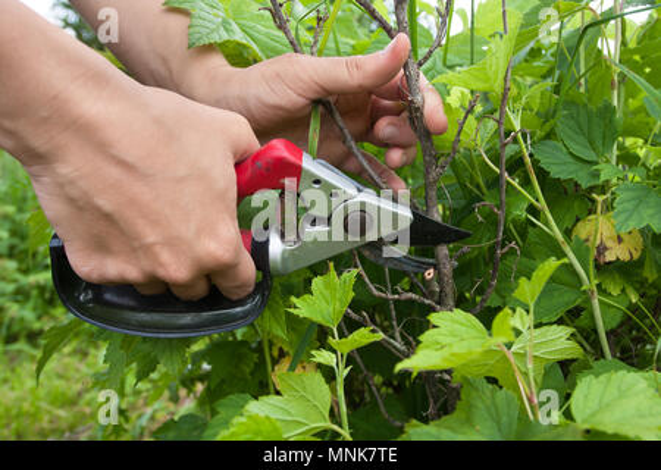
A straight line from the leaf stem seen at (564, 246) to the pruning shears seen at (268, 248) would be 15.2 cm long.
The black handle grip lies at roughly 48.7 cm from the camera.
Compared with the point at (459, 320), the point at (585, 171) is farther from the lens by 8.5 cm.
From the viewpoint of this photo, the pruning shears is 47.6 cm away.
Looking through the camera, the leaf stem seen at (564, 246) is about 42.7 cm away.
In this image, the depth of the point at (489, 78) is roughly 41.2 cm.
